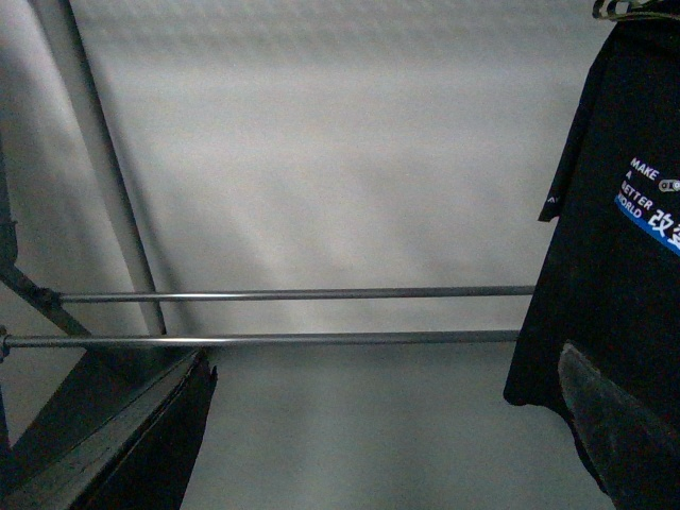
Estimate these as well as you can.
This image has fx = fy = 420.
Prompt: What depth does the camera see point [157, 410] at? Report lengths in cm.
Response: ~7.7 cm

Prompt: distance point [600, 182] and point [155, 410]
Report lengths in cm.
Response: ~71.2 cm

Prompt: Along the viewing direction, how far away is point [155, 410]? Report lengths in cm.
Response: ~7.7 cm

Prompt: Calculate the distance from point [157, 410] to point [658, 228]. Report lengths in cm.
Response: ~66.5 cm

